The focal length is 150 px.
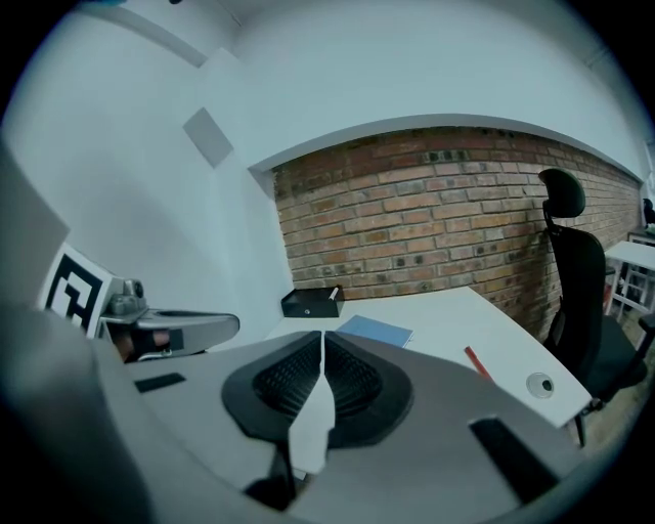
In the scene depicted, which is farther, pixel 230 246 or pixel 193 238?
pixel 230 246

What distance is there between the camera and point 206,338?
11.4 centimetres

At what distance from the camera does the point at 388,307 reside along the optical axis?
0.55m

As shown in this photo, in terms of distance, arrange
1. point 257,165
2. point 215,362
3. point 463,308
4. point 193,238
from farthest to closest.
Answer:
point 257,165 → point 193,238 → point 463,308 → point 215,362

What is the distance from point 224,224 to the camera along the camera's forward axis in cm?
57.0

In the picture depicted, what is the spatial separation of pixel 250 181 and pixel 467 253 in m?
0.96

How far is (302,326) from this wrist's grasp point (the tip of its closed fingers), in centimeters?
48.3

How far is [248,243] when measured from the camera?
54.9 cm

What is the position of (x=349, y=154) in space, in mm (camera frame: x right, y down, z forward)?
(103, -442, 583)

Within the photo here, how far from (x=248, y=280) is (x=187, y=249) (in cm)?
25.4

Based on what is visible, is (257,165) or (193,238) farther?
(257,165)

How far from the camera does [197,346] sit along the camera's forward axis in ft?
0.35

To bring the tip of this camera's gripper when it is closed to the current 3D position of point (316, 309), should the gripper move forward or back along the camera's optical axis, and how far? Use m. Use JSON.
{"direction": "forward", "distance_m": 0.473}

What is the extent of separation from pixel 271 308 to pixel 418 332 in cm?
54.0

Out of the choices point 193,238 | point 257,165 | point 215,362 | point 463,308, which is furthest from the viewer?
point 257,165

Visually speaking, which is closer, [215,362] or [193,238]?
[215,362]

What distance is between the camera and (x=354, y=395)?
0.06m

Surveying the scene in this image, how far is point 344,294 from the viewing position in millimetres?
693

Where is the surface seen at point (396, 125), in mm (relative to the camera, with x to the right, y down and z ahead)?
(260, -483, 432)

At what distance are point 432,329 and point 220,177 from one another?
3.104ft

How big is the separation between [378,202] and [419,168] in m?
0.23

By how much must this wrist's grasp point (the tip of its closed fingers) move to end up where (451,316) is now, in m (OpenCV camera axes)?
(0.404, 0.132, 0.282)

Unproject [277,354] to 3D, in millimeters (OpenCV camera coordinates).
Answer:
(-24, 49, 69)

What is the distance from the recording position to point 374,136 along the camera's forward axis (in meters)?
0.54

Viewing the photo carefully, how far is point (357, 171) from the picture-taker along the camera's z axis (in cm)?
59.0

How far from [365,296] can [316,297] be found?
221 millimetres

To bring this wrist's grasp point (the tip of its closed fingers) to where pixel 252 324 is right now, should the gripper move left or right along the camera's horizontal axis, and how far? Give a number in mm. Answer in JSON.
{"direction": "left", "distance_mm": 281}
